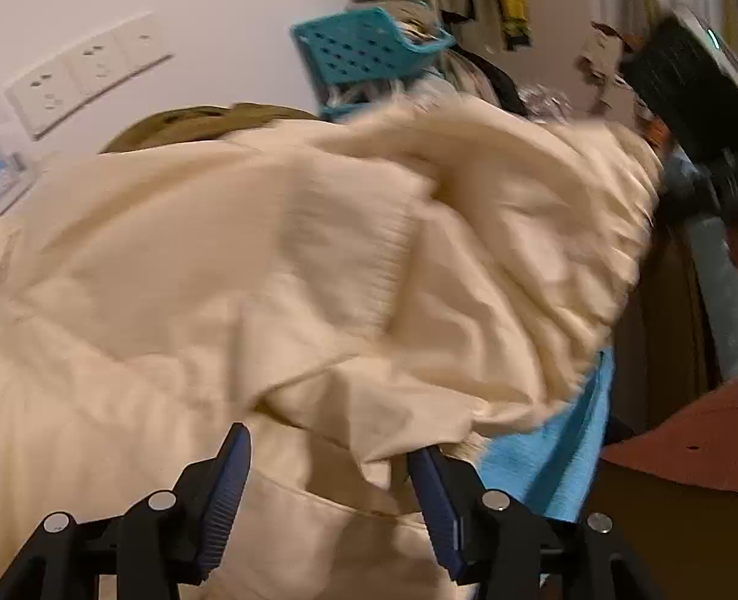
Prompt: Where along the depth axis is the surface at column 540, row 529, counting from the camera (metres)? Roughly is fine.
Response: ~0.06 metres.

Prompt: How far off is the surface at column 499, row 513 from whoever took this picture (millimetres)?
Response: ~66 millimetres.

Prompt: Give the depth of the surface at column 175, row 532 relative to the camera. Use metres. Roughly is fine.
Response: ~0.06 metres.

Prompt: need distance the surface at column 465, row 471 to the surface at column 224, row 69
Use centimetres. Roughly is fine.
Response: ~66 centimetres.

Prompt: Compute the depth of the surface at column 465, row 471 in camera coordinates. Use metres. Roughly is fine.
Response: ~0.09 metres.

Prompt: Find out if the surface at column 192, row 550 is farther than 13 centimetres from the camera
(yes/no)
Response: No.

